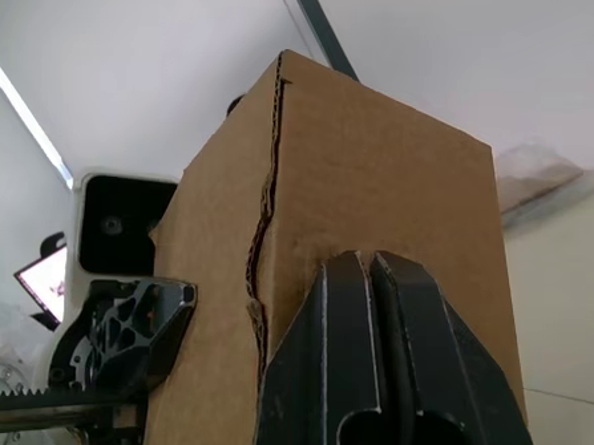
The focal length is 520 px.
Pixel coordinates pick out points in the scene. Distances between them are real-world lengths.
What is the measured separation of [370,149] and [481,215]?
0.128 ft

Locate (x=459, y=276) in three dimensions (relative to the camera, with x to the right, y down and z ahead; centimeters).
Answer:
(3.9, 1.3, 12.2)

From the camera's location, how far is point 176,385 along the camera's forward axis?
0.429 feet

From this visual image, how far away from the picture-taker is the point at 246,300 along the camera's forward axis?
9.9 cm

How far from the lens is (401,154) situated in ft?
0.404

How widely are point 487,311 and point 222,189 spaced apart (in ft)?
0.232

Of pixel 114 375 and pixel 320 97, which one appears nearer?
pixel 320 97

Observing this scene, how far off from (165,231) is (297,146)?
99mm

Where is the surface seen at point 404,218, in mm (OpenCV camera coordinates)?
(24, -1, 117)

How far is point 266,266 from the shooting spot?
9.6 cm

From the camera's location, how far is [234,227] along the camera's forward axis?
113mm

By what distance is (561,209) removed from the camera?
2.012 feet

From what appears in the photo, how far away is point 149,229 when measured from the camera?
222mm

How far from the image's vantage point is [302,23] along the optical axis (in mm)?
1130

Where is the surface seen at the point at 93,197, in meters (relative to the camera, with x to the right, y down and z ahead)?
(-0.080, -0.010, 0.212)

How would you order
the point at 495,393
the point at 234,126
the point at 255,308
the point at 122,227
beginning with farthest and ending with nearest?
1. the point at 122,227
2. the point at 234,126
3. the point at 255,308
4. the point at 495,393

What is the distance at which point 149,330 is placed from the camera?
0.147m

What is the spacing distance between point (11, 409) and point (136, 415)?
0.034 metres

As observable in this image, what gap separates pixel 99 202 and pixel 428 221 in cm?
14.3

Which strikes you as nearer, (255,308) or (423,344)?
(423,344)

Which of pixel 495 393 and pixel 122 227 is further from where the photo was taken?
pixel 122 227

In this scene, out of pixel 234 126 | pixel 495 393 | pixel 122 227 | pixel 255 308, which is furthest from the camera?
pixel 122 227

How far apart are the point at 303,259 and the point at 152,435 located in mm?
78
